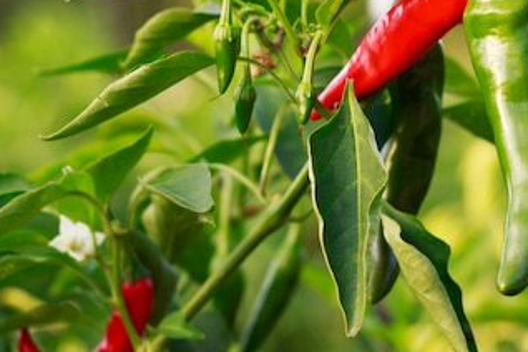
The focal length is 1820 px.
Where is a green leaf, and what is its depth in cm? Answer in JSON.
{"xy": [347, 203], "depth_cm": 51.7}
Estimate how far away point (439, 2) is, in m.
0.542
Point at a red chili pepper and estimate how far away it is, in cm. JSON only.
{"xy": [405, 29], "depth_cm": 55.0}
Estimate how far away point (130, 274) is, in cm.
61.2
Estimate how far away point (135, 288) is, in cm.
61.0
